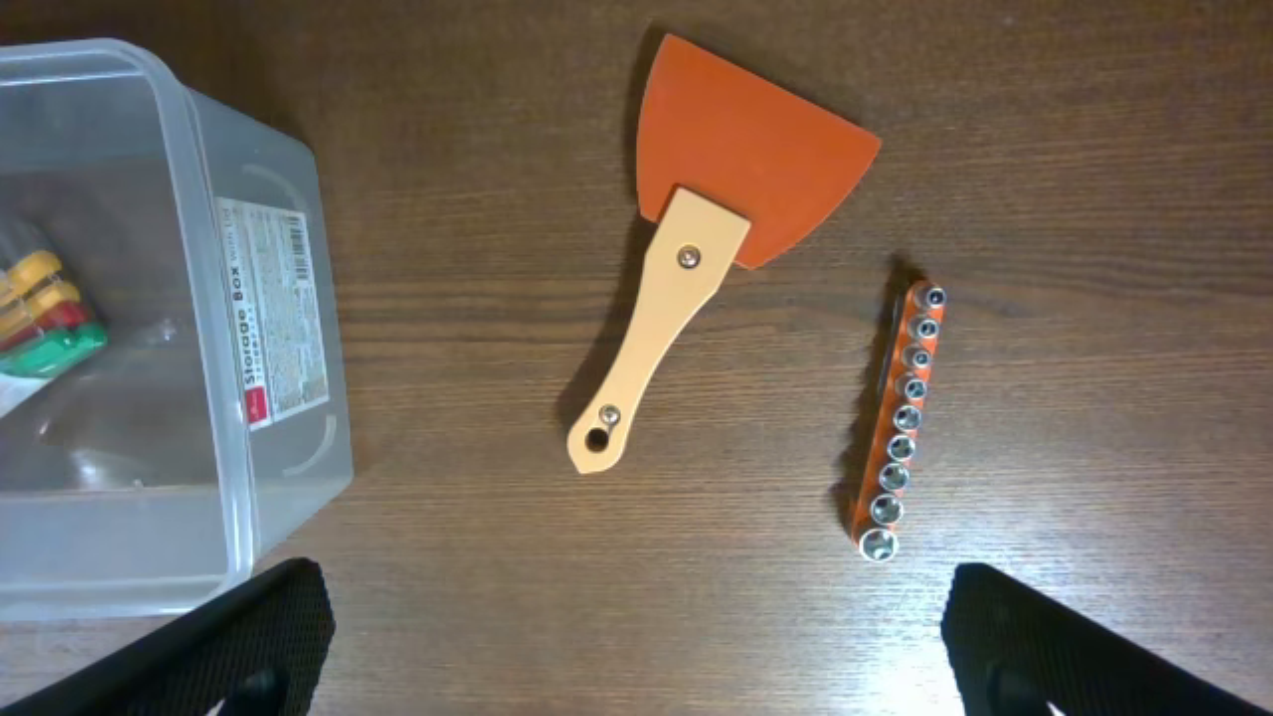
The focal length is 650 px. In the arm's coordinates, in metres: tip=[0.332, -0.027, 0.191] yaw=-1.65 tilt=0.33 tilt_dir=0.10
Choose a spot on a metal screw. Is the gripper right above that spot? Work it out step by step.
Metal screw: at (687, 257)
Going straight down, the gripper lands at: (660, 385)
Gap right in the picture: about 0.011 m
Gap up in the picture: about 0.058 m
Picture right, in the arm's axes = (cos(yaw), sin(yaw)) = (cos(-1.65), sin(-1.65)) = (-0.079, -0.997)
Picture up, in the arm's axes = (-sin(yaw), cos(yaw)) = (0.997, -0.079)
Move = gap right * picture right + gap up * picture up = 0.011 * (-0.079, -0.997) + 0.058 * (0.997, -0.079) = (0.057, -0.016) m
New position = tip + move = (0.332, -0.027) + (0.057, -0.016) = (0.389, -0.043) m
Length of the move = sqrt(0.057^2 + (-0.016)^2) = 0.059 m
Lined up (within 0.02 m)? 0.059 >= 0.02, so no
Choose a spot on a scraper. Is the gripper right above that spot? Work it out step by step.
Scraper: at (752, 160)
Going straight down, the gripper lands at: (660, 385)
Gap right in the picture: about 0.038 m
Gap up in the picture: about 0.097 m
Picture right, in the arm's axes = (cos(yaw), sin(yaw)) = (cos(-1.65), sin(-1.65)) = (-0.079, -0.997)
Picture up, in the arm's axes = (-sin(yaw), cos(yaw)) = (0.997, -0.079)
Move = gap right * picture right + gap up * picture up = 0.038 * (-0.079, -0.997) + 0.097 * (0.997, -0.079) = (0.094, -0.046) m
New position = tip + move = (0.332, -0.027) + (0.094, -0.046) = (0.426, -0.073) m
Length of the move = sqrt(0.094^2 + (-0.046)^2) = 0.105 m
Lined up (within 0.02 m)? 0.105 >= 0.02, so no
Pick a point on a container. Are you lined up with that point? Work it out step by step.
Container: at (174, 450)
Going straight down, the gripper lands at: (660, 385)
Gap right in the picture: about -0.241 m
Gap up in the picture: about -0.036 m
Picture right, in the arm's axes = (cos(yaw), sin(yaw)) = (cos(-1.65), sin(-1.65)) = (-0.079, -0.997)
Picture up, in the arm's axes = (-sin(yaw), cos(yaw)) = (0.997, -0.079)
Move = gap right * picture right + gap up * picture up = -0.241 * (-0.079, -0.997) + (-0.036) * (0.997, -0.079) = (-0.017, 0.243) m
New position = tip + move = (0.332, -0.027) + (-0.017, 0.243) = (0.315, 0.216) m
Length of the move = sqrt((-0.017)^2 + 0.243^2) = 0.244 m
Lined up (within 0.02 m)? 0.244 >= 0.02, so no
